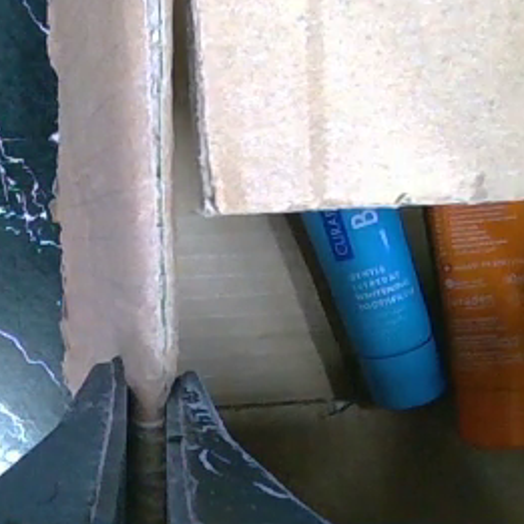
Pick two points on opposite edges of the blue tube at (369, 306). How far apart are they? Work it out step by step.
Actual size ≈ 3.0 cm
Endpoints: (340, 316), (420, 290)
Apparent size = √((420 - 340)² + (316 - 290)²) = 84 px
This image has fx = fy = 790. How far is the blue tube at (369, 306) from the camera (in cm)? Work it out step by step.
Distance from the camera = focal length × actual size / apparent size = 790 × 3.0 / 84 = 28.2 cm
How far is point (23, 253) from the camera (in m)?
0.303
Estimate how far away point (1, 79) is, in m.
0.296
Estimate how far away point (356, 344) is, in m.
0.295
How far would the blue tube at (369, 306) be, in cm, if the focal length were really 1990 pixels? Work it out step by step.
Distance from the camera = focal length × actual size / apparent size = 1990 × 3.0 / 84 = 71.1 cm
